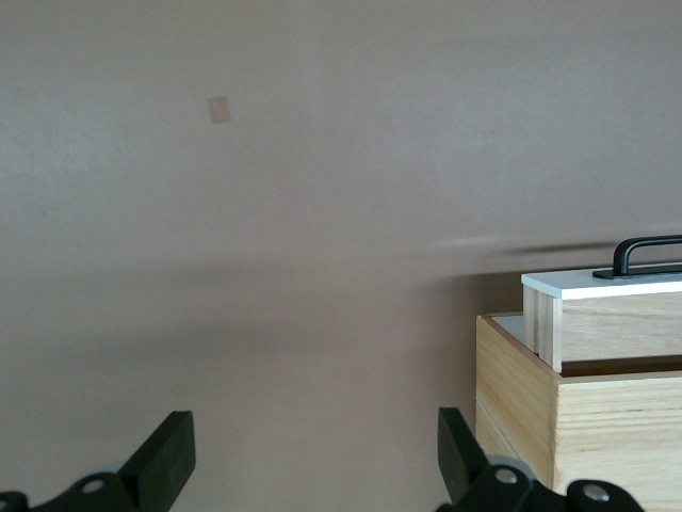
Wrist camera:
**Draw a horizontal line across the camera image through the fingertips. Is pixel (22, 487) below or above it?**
below

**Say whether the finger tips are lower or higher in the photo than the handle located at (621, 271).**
lower

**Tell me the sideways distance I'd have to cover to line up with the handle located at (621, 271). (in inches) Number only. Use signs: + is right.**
+10.5

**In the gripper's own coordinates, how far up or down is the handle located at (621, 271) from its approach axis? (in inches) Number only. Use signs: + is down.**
-1.3

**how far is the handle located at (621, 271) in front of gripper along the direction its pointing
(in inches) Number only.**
8.7

